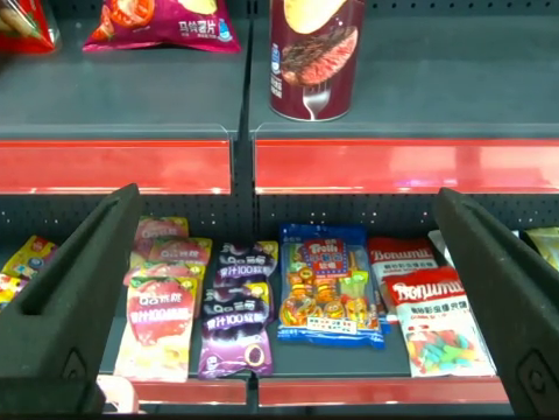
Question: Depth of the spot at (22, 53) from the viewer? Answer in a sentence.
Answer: The distance from the camera to the spot at (22, 53) is 397 millimeters.

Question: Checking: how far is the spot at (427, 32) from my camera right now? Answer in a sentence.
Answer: Seen from the camera, the spot at (427, 32) lies at a depth of 447 millimeters.

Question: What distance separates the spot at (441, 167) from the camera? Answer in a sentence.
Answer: Looking through the camera, the spot at (441, 167) is about 274 millimeters away.

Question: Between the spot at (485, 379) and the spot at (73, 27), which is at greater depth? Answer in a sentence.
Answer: Between the spot at (73, 27) and the spot at (485, 379), the one that lies farther from the camera is the spot at (485, 379).

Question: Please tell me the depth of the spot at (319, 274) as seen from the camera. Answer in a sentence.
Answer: Relative to the camera, the spot at (319, 274) sits at a depth of 644 millimeters.

